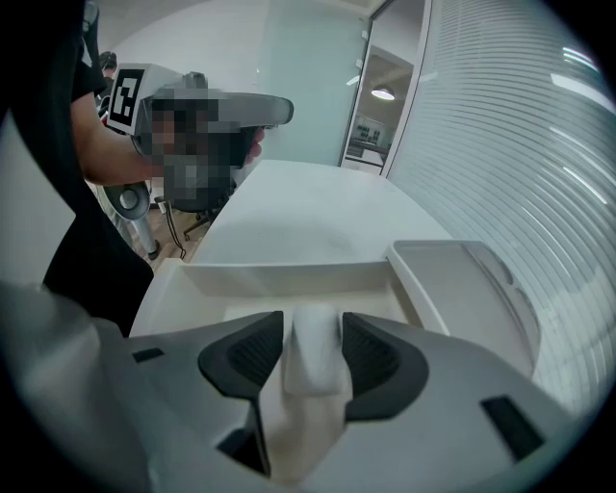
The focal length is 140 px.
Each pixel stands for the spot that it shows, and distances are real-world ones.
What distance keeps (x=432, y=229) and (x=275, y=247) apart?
1.360 ft

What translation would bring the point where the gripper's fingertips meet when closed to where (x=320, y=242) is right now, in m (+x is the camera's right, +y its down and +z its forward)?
(0.022, -0.053, 0.127)

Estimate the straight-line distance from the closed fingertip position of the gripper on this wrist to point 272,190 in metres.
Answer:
0.32

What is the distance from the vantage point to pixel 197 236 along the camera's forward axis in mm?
1578

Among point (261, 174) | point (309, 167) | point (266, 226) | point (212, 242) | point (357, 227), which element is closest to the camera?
point (212, 242)

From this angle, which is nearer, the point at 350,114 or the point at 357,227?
the point at 357,227

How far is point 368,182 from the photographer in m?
0.54

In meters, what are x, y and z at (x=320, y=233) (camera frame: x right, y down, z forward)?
(0.018, -0.015, 0.250)

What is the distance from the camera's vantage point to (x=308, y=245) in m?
0.23

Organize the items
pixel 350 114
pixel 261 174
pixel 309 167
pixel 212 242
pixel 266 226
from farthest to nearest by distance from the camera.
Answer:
pixel 350 114
pixel 309 167
pixel 261 174
pixel 266 226
pixel 212 242

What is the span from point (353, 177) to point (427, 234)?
0.36 meters

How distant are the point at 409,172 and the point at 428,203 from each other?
0.578 feet

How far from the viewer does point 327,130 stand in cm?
118.3

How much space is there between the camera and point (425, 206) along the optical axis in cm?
45.2

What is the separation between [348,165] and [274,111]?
1.90 metres

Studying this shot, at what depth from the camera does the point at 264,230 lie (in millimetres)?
231

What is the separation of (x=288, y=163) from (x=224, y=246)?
20.18 inches

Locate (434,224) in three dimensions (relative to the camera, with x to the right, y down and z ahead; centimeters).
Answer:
(37.3, -5.2, 35.7)

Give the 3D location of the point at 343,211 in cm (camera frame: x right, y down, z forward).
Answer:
(7.4, -7.0, 32.3)

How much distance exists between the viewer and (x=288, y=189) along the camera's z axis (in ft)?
1.22

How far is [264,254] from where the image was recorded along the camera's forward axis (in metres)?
0.20

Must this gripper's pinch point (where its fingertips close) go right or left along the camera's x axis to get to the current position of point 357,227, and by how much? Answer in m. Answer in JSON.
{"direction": "right", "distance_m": 0.101}

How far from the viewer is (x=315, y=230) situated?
10.00 inches

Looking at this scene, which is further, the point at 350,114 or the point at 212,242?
the point at 350,114

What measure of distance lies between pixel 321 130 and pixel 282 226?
1.40 m

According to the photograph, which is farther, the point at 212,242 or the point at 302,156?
the point at 302,156
